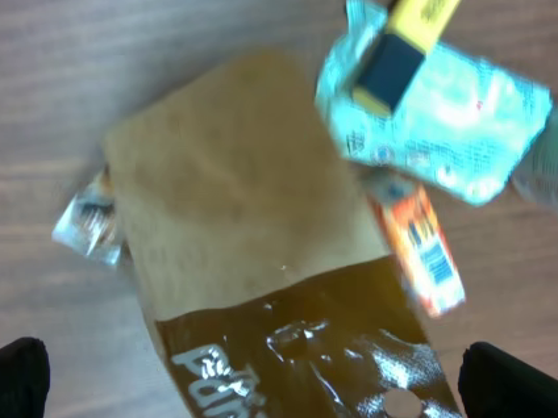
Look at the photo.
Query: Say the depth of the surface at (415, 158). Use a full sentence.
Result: Along the camera's viewing axis, the surface at (415, 158) is 22.7 cm out.
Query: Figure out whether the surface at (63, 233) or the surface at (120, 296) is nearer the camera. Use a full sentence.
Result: Depth-wise, of the surface at (120, 296) and the surface at (63, 233), the nearer is the surface at (63, 233).
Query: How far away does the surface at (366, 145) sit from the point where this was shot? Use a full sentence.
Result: The surface at (366, 145) lies at roughly 22.3 cm from the camera.
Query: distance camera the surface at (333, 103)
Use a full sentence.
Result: The z-distance from the camera to the surface at (333, 103) is 22.2 cm.
